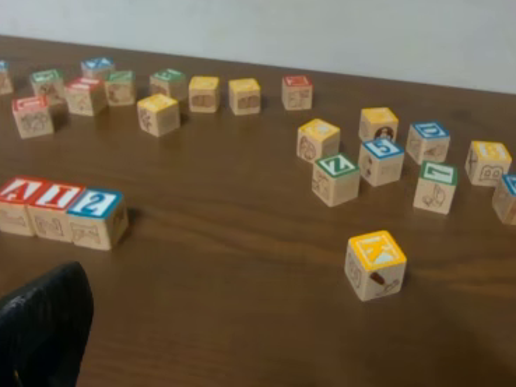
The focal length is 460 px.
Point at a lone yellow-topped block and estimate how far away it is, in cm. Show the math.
Pixel: (374, 264)
Edges: (367, 234), (384, 296)
Span in the image = √((384 - 367)² + (296 - 234)²) = 64 px
Real span ≈ 4.2 cm
Depth = focal length × real span / span in the image = 460 × 4.2 / 64 = 30.2 cm
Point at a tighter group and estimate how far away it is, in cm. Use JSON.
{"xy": [430, 143], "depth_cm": 43.0}
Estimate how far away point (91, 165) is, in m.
0.42
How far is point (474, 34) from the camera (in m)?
0.57
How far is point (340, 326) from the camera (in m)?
0.28
